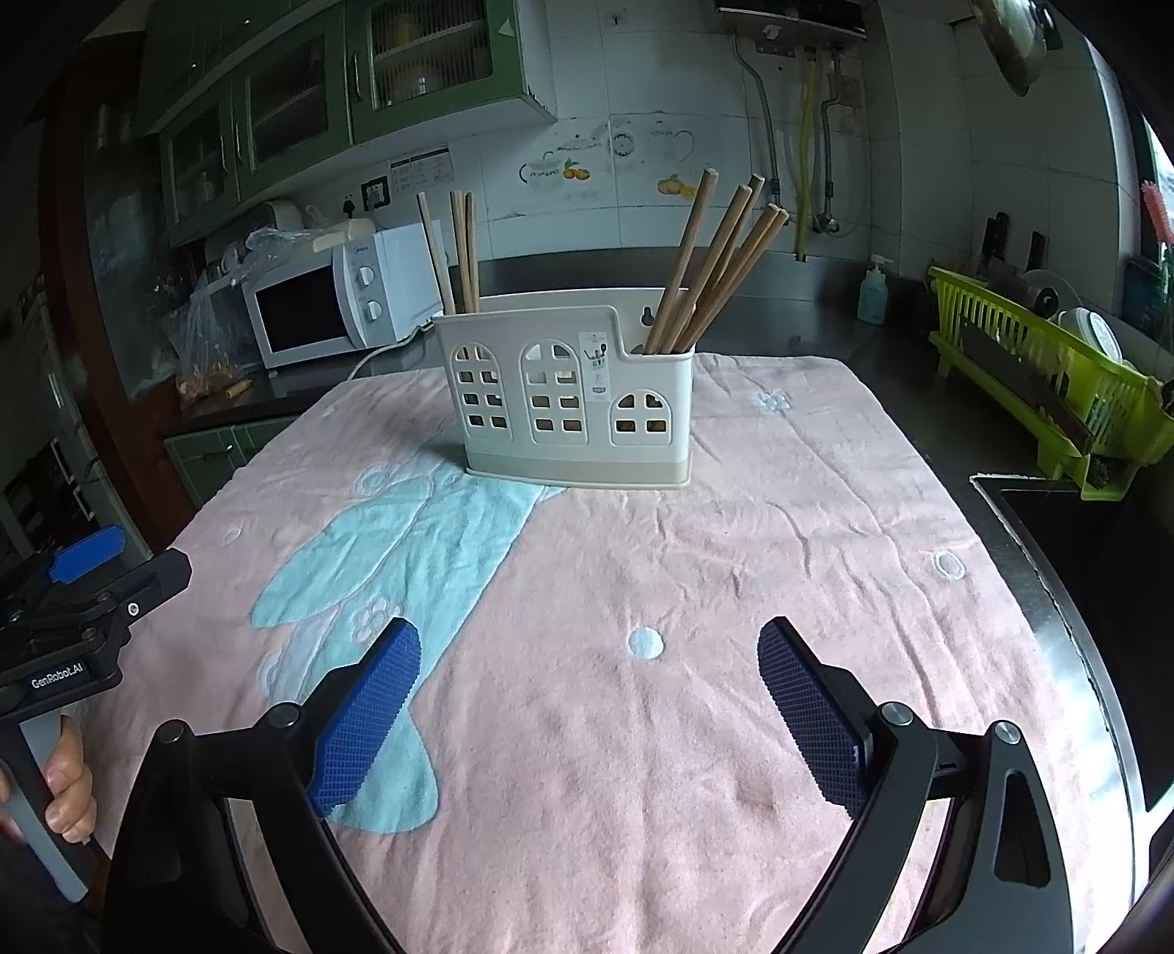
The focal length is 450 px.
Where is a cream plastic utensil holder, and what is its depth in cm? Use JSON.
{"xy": [556, 392], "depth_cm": 32.0}
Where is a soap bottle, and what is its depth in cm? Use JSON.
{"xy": [874, 293], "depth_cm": 78.0}
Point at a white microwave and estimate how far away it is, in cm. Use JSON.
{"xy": [360, 293], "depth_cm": 76.1}
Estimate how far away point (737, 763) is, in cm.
17.7
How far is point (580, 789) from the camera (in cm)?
17.7
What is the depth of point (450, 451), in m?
0.432
